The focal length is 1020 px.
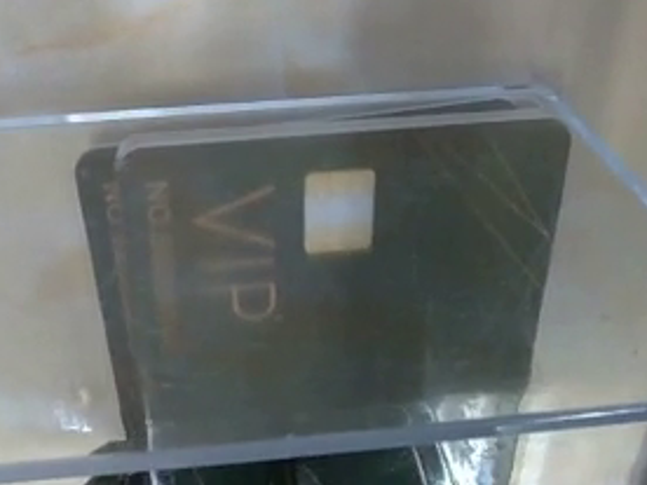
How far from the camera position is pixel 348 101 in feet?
0.418

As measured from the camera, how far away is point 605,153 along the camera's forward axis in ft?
0.413

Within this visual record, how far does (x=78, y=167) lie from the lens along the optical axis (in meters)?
0.122

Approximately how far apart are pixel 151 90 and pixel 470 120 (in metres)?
0.039

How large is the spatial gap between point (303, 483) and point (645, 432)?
63 millimetres

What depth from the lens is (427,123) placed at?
12.7 cm

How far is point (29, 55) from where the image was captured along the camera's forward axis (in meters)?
0.118

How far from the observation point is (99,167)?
0.401 feet

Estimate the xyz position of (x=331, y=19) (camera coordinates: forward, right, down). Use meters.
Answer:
(0.122, 0.000, -0.025)

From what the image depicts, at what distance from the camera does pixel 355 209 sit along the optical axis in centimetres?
12.0

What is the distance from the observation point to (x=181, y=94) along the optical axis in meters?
0.123

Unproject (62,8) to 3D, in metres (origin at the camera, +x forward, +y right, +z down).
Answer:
(0.116, -0.030, -0.026)

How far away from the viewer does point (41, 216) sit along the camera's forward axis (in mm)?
121

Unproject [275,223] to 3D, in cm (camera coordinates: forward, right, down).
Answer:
(12.0, -0.6, -0.2)
